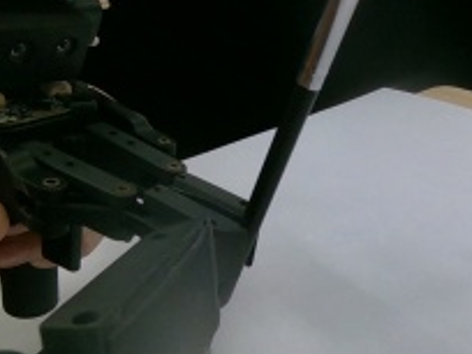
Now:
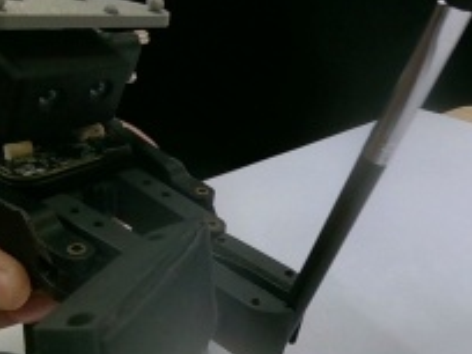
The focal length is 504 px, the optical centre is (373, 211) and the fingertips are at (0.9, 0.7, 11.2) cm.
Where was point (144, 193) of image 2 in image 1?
[111, 141]
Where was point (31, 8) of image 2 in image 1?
out of view
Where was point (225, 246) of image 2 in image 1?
[186, 182]
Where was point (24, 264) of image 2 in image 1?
[3, 203]
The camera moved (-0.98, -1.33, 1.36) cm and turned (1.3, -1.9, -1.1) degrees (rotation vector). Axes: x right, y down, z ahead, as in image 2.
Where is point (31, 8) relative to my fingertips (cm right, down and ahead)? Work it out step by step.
Match in image 1: out of view, so can't triangulate
Depth ≈ 14.1 cm
Right of the camera ≈ -9.7 cm
Down from the camera ≈ -5.8 cm
From the fingertips = (right, down, depth) - fingertips = (-9.7, -5.8, 14.1) - (0.9, 0.7, 11.2) = (-10.6, -6.5, 2.9) cm
Between the fingers? no
